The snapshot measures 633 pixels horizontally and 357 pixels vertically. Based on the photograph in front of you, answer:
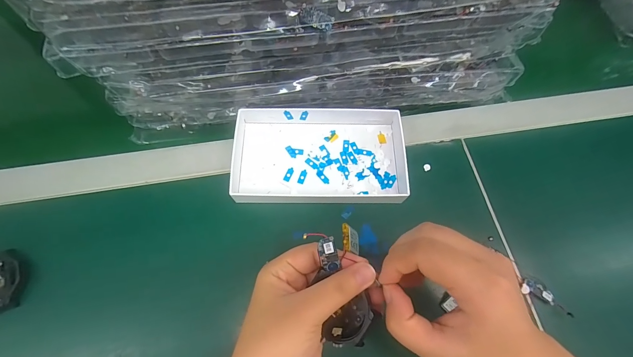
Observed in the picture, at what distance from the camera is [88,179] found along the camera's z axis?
1.574ft

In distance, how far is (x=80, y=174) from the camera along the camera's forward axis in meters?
0.470

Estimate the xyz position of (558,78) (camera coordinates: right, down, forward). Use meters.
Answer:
(0.431, -0.177, 0.520)

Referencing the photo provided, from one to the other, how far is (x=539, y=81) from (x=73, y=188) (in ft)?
2.746

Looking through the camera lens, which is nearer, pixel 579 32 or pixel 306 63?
pixel 306 63

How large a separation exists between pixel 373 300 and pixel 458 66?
0.913 ft

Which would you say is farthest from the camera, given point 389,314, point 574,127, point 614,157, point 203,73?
point 574,127

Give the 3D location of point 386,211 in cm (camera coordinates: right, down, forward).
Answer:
(7.4, 3.5, 30.9)

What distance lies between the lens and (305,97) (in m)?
0.328

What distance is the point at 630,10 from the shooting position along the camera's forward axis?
1.264ft

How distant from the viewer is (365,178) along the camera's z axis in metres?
0.312

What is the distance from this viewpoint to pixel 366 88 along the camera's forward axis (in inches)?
12.78

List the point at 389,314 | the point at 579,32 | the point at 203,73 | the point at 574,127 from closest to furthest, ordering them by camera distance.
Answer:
the point at 389,314 < the point at 203,73 < the point at 574,127 < the point at 579,32

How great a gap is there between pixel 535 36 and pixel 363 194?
0.802 ft

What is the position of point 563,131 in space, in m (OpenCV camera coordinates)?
(0.372, -0.071, 0.439)

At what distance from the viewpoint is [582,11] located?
454 mm

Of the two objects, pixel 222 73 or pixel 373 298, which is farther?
pixel 222 73

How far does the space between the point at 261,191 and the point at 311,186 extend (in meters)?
0.053

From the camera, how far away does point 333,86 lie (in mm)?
318

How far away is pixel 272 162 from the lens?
0.317 meters

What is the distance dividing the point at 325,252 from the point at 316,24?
0.593 feet

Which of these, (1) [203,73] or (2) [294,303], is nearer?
(2) [294,303]

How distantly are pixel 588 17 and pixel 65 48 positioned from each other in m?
0.667
